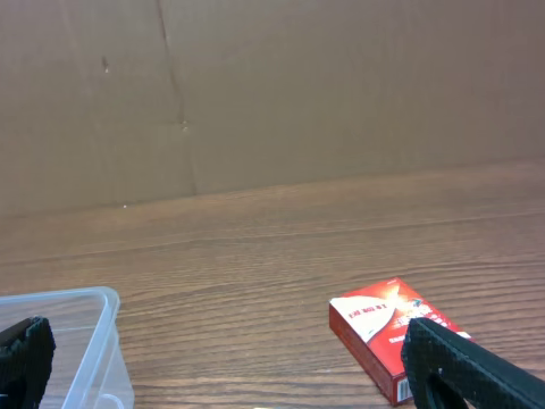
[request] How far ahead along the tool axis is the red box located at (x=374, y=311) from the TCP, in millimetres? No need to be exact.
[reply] 169 millimeters.
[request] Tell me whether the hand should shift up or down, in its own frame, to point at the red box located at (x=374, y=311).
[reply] Down.
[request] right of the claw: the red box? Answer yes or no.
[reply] Yes.
